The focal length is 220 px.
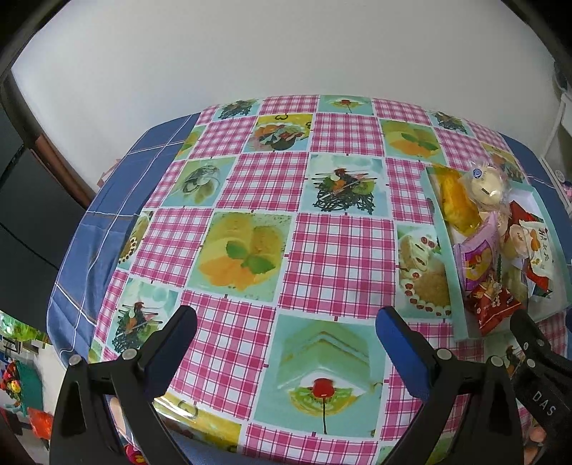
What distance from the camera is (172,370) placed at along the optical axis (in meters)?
0.07

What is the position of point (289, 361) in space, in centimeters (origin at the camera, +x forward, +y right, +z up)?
(19.4, 0.4, -11.3)

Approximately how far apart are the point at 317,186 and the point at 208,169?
0.20m

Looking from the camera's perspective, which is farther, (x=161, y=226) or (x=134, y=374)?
(x=161, y=226)

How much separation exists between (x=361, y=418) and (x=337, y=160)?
13.44 inches

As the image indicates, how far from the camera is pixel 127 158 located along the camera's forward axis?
0.51 metres

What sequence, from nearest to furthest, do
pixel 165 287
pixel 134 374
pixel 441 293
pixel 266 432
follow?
pixel 134 374 → pixel 266 432 → pixel 441 293 → pixel 165 287

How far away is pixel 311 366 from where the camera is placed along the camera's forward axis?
18.9cm

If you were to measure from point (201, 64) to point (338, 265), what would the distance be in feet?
1.88

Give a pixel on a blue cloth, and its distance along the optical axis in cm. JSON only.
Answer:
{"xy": [96, 229], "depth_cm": 36.6}

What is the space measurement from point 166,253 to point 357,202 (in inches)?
10.99

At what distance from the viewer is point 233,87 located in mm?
439

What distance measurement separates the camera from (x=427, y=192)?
0.810 feet

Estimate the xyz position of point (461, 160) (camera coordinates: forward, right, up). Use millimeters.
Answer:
(280, 320, 154)

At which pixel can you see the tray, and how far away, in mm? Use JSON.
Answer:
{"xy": [445, 246], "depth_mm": 205}

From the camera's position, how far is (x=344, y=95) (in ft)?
1.34

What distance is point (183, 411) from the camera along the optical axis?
0.17 metres

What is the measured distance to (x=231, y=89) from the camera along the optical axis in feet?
1.47

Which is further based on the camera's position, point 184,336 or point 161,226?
point 161,226
